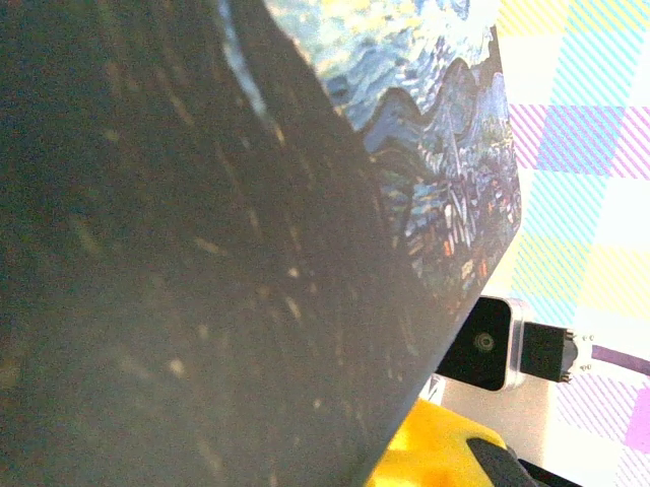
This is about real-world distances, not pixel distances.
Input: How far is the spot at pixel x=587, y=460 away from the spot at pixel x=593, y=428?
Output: approx. 1.9 inches
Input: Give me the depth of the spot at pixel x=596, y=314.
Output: approx. 21.0 inches
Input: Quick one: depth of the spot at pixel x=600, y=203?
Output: approx. 20.4 inches
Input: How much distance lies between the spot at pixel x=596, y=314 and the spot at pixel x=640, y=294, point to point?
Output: approx. 2.2 inches
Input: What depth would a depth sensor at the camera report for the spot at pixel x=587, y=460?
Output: approx. 21.9 inches
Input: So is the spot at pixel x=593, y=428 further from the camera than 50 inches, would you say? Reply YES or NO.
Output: NO
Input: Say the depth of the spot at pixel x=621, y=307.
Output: approx. 20.5 inches
